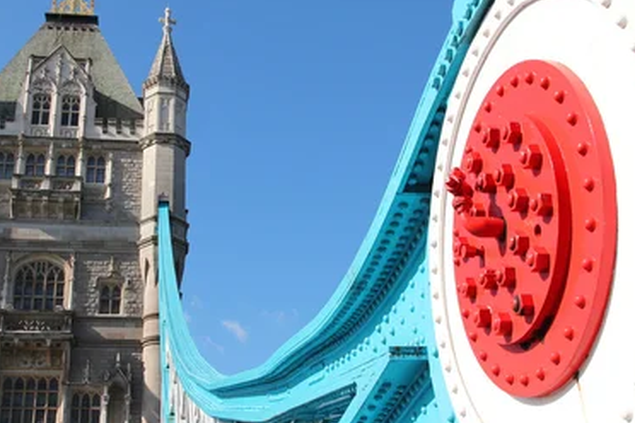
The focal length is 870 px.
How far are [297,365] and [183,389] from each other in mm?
8198

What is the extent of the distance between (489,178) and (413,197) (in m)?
1.09

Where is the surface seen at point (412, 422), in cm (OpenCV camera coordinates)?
(56, 124, 518)

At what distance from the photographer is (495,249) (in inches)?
149

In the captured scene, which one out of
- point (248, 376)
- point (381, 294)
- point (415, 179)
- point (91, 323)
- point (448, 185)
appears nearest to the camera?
point (448, 185)

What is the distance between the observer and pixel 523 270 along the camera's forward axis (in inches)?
140

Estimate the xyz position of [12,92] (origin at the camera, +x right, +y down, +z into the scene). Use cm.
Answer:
(-974, -380, 2744)

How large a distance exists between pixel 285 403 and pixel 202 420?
18.5ft

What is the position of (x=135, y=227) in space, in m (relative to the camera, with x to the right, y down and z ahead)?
(-5.25, 0.47, 24.96)

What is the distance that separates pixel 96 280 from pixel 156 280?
182 centimetres

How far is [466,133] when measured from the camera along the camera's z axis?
4.26m

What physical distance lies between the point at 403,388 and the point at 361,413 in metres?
0.46

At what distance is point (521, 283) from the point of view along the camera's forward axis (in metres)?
3.56

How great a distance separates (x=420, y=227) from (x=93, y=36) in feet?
90.8

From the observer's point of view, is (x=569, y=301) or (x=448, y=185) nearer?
(x=569, y=301)

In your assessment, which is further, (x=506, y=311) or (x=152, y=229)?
(x=152, y=229)

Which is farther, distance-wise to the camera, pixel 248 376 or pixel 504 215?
pixel 248 376

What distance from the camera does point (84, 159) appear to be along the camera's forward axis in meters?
26.0

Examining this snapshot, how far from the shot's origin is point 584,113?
10.7 feet

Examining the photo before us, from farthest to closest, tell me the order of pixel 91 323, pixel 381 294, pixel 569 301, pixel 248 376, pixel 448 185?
pixel 91 323 > pixel 248 376 > pixel 381 294 > pixel 448 185 > pixel 569 301

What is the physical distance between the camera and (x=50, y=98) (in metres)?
27.0

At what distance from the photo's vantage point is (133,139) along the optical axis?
26579 millimetres

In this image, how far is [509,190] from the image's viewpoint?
145 inches
